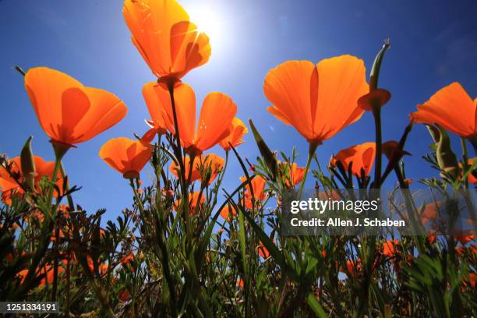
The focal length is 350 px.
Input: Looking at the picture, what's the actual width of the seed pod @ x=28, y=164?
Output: 8 mm
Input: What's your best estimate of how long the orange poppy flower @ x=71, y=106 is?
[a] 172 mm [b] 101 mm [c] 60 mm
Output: c
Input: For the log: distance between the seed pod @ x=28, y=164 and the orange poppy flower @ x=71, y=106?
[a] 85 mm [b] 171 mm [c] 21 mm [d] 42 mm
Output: d
